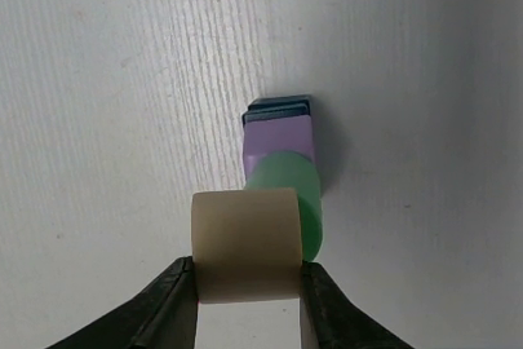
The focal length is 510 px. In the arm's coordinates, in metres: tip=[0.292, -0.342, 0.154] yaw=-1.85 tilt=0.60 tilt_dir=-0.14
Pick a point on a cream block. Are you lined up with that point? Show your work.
Cream block: at (244, 244)
Spot straight below the gripper: (249, 272)
Gap right in the picture ~ -0.001 m
Gap up in the picture ~ 0.010 m
Picture right, in the arm's axes = (cos(yaw), sin(yaw)) = (cos(-1.85), sin(-1.85)) = (-0.276, -0.961)
Picture up, in the arm's axes = (-sin(yaw), cos(yaw)) = (0.961, -0.276)
Move = gap right * picture right + gap up * picture up = -0.001 * (-0.276, -0.961) + 0.010 * (0.961, -0.276) = (0.010, -0.002) m
Goal = tip + move = (0.292, -0.342) + (0.010, -0.002) = (0.302, -0.344) m
Distance to move = sqrt(0.010**2 + (-0.002)**2) = 0.010 m
Lined up (within 0.02 m)? 0.010 < 0.02, so yes
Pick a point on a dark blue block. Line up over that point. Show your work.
Dark blue block: at (278, 106)
Spot straight below the gripper: (249, 272)
Gap right in the picture ~ -0.001 m
Gap up in the picture ~ 0.039 m
Picture right, in the arm's axes = (cos(yaw), sin(yaw)) = (cos(-1.85), sin(-1.85)) = (-0.276, -0.961)
Picture up, in the arm's axes = (-sin(yaw), cos(yaw)) = (0.961, -0.276)
Move = gap right * picture right + gap up * picture up = -0.001 * (-0.276, -0.961) + 0.039 * (0.961, -0.276) = (0.038, -0.010) m
Goal = tip + move = (0.292, -0.342) + (0.038, -0.010) = (0.330, -0.352) m
Distance to move = sqrt(0.038**2 + (-0.010)**2) = 0.039 m
Lined up before the move (within 0.02 m)? 0.039 >= 0.02, so no
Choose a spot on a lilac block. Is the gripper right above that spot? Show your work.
Lilac block: at (278, 140)
Spot straight below the gripper: (249, 272)
Gap right in the picture ~ 0.001 m
Gap up in the picture ~ 0.027 m
Picture right, in the arm's axes = (cos(yaw), sin(yaw)) = (cos(-1.85), sin(-1.85)) = (-0.276, -0.961)
Picture up, in the arm's axes = (-sin(yaw), cos(yaw)) = (0.961, -0.276)
Move = gap right * picture right + gap up * picture up = 0.001 * (-0.276, -0.961) + 0.027 * (0.961, -0.276) = (0.026, -0.008) m
Goal = tip + move = (0.292, -0.342) + (0.026, -0.008) = (0.318, -0.350) m
Distance to move = sqrt(0.026**2 + (-0.008)**2) = 0.027 m
Lined up (within 0.02 m)? 0.027 >= 0.02, so no
